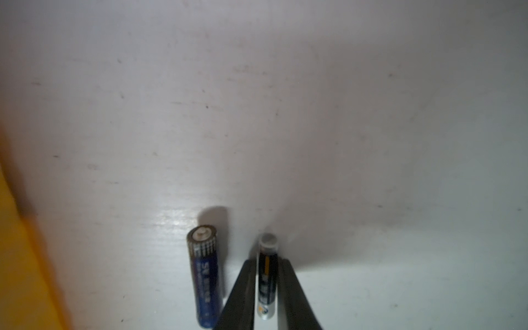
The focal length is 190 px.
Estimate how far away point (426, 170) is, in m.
0.08
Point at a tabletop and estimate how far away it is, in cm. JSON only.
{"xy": [286, 114], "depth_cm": 7.4}
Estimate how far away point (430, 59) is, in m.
0.07
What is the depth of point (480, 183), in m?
0.08
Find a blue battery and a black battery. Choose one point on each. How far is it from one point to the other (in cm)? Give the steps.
Blue battery: at (204, 274), depth ≈ 8.2 cm
Black battery: at (267, 274), depth ≈ 8.7 cm
Difference across the image ≈ 2.8 cm
Depth difference = 8.7 − 8.2 = 0.5 cm
Distance = √(difference across the image² + depth difference²) = √(2.8² + 0.5²) = 2.8 cm
